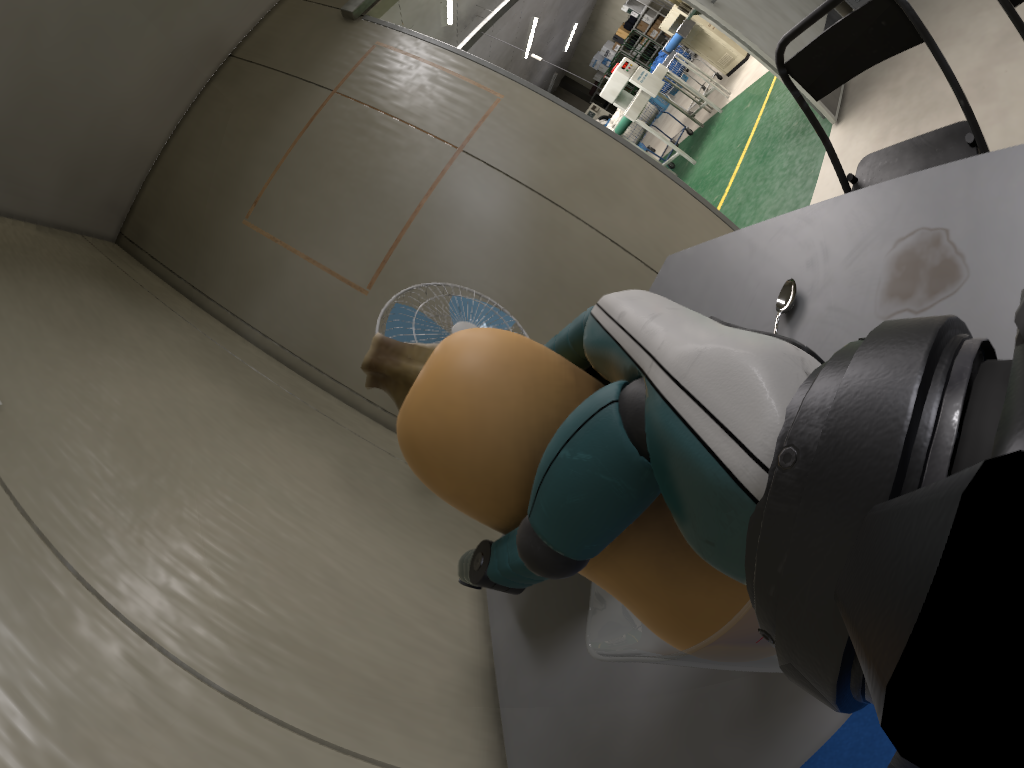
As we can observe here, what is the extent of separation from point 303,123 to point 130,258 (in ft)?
2.98

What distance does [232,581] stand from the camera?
1.256 feet

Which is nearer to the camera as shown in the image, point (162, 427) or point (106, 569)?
point (106, 569)

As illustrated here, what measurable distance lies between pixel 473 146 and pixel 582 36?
511.39 inches

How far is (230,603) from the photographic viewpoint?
350 mm

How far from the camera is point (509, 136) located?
4.220ft

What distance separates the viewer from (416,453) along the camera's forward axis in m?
0.12

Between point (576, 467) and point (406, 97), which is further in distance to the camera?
point (406, 97)

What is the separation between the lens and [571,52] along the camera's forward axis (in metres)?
9.94

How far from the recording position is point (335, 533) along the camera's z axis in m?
0.63

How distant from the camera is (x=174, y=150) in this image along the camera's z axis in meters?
1.12

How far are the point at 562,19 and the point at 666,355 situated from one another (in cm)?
1051.8

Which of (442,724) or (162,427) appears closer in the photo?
(442,724)

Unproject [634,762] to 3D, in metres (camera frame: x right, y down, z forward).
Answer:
(0.095, 0.293, 0.214)

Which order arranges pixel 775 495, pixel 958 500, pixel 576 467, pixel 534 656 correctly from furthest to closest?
pixel 534 656
pixel 576 467
pixel 775 495
pixel 958 500

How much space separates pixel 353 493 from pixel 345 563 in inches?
9.74

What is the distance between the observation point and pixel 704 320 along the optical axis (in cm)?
9.1

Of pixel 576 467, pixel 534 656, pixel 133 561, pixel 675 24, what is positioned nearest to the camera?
pixel 576 467

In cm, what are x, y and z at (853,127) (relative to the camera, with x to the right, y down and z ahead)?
(167.9, -126.1, 124.4)

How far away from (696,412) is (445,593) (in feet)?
2.29

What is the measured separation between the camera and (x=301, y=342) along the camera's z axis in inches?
50.66

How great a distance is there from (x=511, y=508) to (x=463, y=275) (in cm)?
128.0

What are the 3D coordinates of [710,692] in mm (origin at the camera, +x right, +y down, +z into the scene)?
(140, 218, 210)
